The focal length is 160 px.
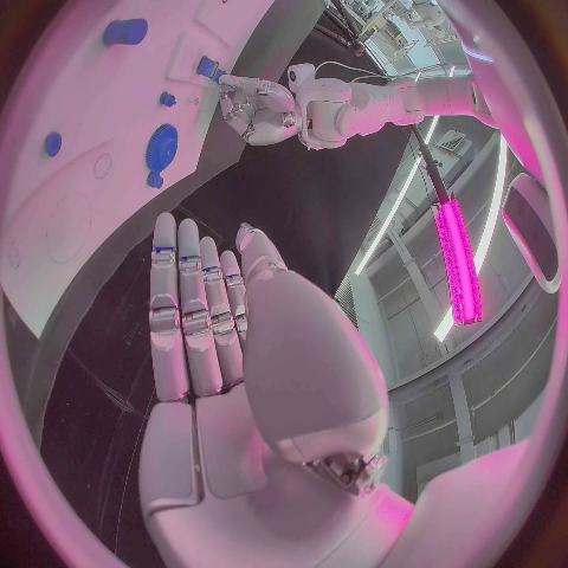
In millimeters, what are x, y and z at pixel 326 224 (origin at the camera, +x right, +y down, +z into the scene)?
(370, -370, 1191)

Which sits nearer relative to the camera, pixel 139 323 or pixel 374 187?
pixel 139 323

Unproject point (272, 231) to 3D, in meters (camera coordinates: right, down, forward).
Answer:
(-0.045, -0.307, 1.159)

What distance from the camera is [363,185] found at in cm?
109.6

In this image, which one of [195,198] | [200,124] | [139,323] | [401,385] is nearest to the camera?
[200,124]

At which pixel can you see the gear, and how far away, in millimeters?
(162, 148), 156 millimeters

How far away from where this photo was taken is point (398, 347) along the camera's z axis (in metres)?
2.133

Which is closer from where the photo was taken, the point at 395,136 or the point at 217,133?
the point at 217,133

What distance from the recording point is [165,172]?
212 millimetres

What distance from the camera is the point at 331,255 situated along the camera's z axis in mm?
1301

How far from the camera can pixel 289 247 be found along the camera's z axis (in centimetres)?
123.5

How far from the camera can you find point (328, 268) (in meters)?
1.346

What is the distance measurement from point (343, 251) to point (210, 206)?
1.086 meters

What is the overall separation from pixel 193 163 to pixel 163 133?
0.551 ft

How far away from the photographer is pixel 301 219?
3.798 ft

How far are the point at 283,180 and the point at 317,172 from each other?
10.14 inches

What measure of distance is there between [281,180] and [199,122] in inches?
34.80

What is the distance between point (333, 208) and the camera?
1.149 m
